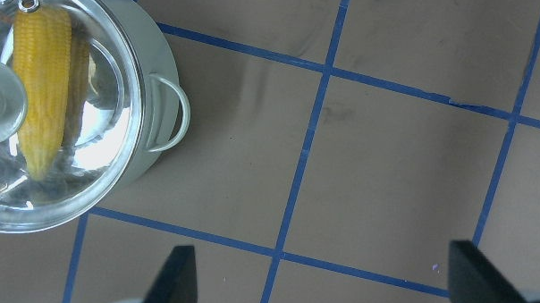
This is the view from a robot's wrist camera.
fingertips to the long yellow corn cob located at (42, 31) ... Left by 251mm, up by 100mm, forward by 251mm.
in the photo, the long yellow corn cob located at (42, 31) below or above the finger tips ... Above.
